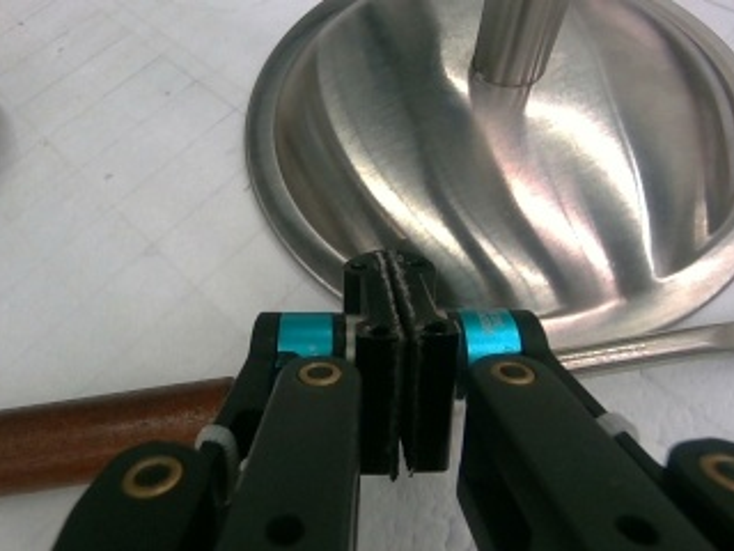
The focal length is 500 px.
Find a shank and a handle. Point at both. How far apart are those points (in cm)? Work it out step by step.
Shank: pixel (693, 338), depth ≈ 11.3 cm
Handle: pixel (19, 453), depth ≈ 10.7 cm
Gap across the image ≈ 15.2 cm
Depth gap = 11.3 - 10.7 = 0.6 cm
Distance = √(gap across the image² + depth gap²) = √(15.2² + 0.6²) = 15.2 cm
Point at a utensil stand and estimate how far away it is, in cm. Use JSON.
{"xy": [535, 148], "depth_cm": 13.3}
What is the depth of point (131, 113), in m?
0.16
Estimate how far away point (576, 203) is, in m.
0.13
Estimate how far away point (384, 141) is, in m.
0.14
